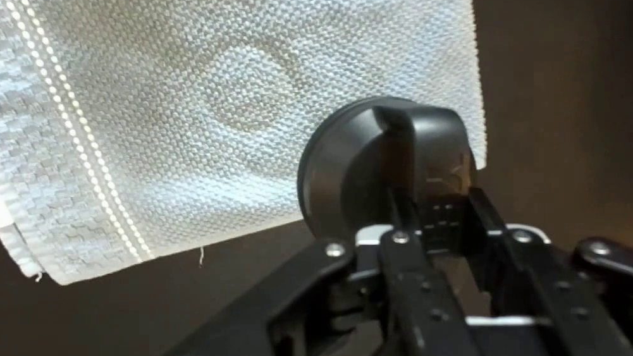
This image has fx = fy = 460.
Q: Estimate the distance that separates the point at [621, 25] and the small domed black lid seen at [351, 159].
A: 27.1 cm
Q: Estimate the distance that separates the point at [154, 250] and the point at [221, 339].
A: 26.9 cm
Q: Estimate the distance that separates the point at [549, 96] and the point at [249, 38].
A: 22.4 cm
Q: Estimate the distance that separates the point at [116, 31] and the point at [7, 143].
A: 9.8 cm
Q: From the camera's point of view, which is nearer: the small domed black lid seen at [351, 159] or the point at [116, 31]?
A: the small domed black lid seen at [351, 159]
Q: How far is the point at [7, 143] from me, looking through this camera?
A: 30.6 cm
